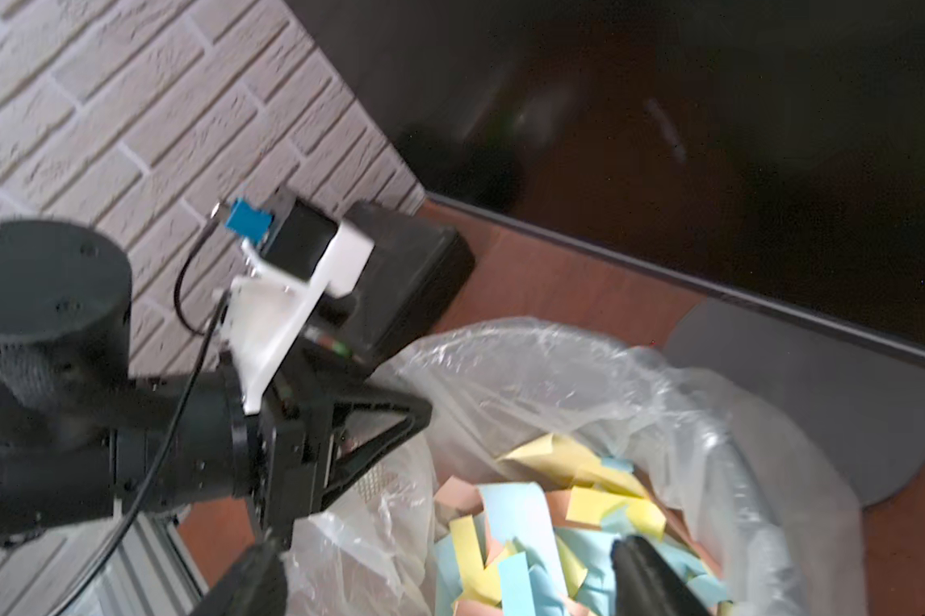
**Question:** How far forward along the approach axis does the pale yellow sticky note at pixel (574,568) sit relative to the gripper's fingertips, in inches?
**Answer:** 5.9 in

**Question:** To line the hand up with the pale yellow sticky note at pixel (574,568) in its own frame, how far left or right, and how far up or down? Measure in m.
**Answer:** right by 0.072 m, then down by 0.206 m

